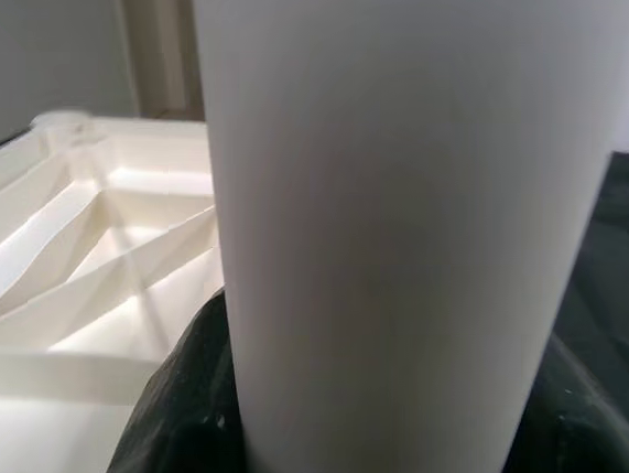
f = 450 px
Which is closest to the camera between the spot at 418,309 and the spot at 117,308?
The spot at 418,309
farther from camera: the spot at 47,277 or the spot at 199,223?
The spot at 199,223
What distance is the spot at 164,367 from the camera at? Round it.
Around 6 cm
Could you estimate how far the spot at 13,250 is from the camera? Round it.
Around 26 cm
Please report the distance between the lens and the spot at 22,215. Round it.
Around 30 cm
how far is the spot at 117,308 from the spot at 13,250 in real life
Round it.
Around 10 cm
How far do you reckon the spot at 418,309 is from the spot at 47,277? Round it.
Around 24 cm
